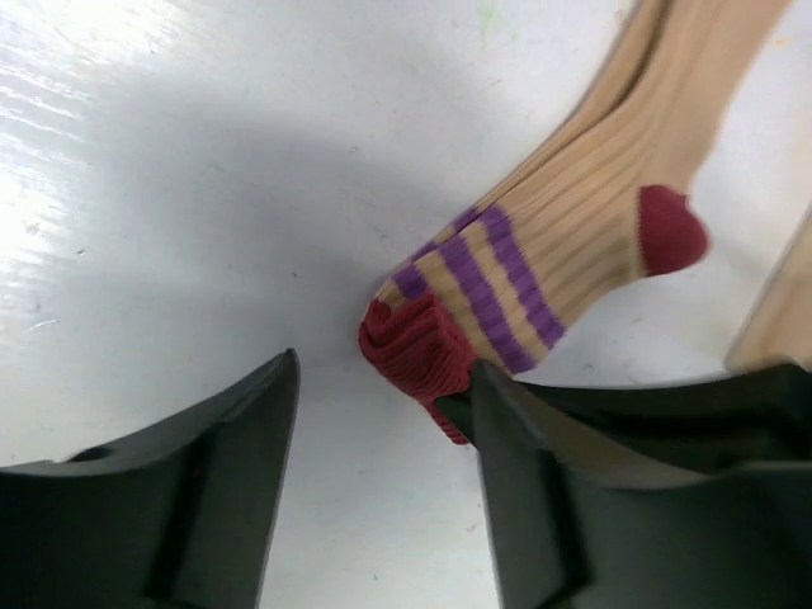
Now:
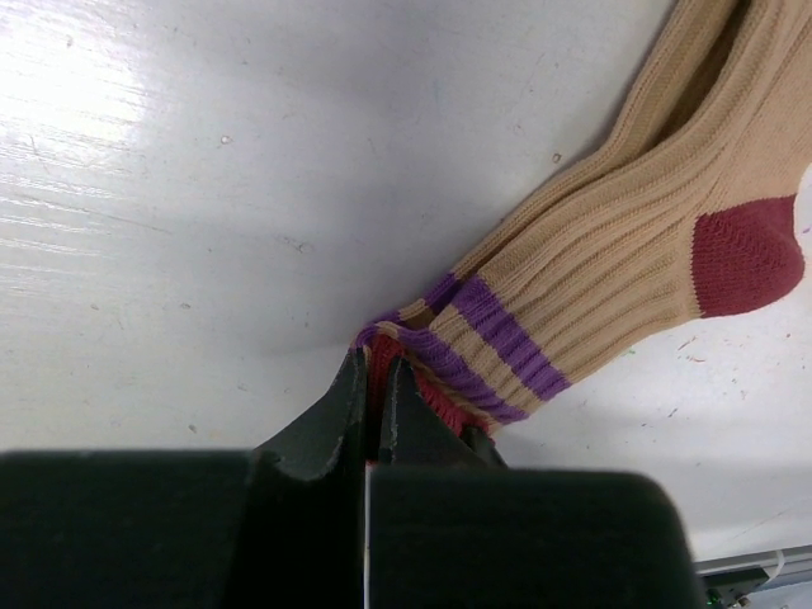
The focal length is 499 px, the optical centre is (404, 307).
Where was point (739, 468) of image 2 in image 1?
hidden
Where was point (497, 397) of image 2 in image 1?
moved
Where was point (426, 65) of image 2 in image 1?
[476, 122]
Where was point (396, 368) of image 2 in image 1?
on the gripper
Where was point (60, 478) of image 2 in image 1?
on the gripper
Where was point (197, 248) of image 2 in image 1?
[314, 226]
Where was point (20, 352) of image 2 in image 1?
[158, 300]
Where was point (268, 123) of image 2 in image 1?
[381, 143]
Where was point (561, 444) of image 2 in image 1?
hidden
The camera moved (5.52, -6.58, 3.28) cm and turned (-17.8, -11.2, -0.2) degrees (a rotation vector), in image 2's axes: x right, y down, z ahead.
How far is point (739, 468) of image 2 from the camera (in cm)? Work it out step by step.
Same point in image 1: hidden, so can't triangulate
Depth by eye ≈ 31.6 cm
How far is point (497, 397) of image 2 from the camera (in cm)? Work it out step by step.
Same point in image 1: it moved, so can't triangulate
Depth by eye ≈ 17.7 cm
